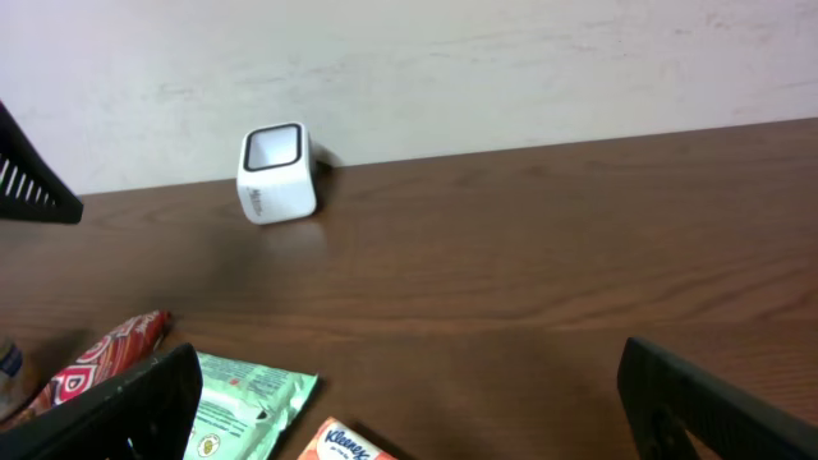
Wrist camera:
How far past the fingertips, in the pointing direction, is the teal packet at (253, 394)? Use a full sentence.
The remaining forward travel before the fingers are even with the teal packet at (253, 394) is 125 millimeters.
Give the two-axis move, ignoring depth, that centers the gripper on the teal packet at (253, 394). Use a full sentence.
The end effector points straight at the teal packet at (253, 394) after shifting 98 millimeters to the left and 136 millimeters down.
